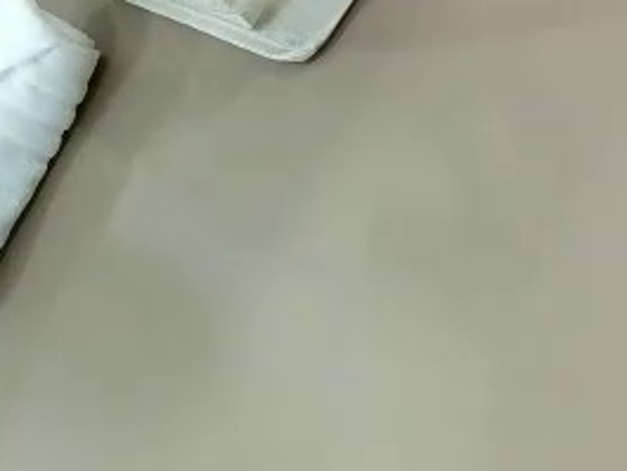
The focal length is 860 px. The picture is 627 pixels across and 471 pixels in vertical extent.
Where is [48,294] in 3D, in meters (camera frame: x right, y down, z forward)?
(-0.159, 0.034, 0.499)

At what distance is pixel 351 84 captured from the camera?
397 millimetres

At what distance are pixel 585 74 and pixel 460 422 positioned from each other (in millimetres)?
141

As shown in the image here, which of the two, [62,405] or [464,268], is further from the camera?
[62,405]

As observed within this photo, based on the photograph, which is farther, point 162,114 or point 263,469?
point 162,114

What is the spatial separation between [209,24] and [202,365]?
0.173 m

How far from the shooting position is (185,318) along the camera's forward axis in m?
0.417

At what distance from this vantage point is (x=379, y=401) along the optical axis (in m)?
0.332

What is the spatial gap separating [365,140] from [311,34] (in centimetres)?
6.4

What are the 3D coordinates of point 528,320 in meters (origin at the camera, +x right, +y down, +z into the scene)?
(0.078, 0.030, 0.305)

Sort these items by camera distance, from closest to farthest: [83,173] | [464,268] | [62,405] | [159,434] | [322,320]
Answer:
1. [464,268]
2. [322,320]
3. [159,434]
4. [62,405]
5. [83,173]

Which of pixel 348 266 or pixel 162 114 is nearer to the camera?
pixel 348 266

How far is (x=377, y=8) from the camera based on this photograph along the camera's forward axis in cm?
40.3

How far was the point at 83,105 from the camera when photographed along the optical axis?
542mm

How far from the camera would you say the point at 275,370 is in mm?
369

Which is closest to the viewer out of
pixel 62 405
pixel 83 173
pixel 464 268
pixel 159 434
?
pixel 464 268

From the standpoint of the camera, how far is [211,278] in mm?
415

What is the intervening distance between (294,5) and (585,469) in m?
0.248

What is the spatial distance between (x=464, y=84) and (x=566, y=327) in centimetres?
11.7

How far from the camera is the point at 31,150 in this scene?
20.36 inches

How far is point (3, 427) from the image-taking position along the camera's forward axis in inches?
19.12

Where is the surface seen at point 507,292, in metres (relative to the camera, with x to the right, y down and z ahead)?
(0.072, 0.020, 0.314)

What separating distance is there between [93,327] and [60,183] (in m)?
0.117
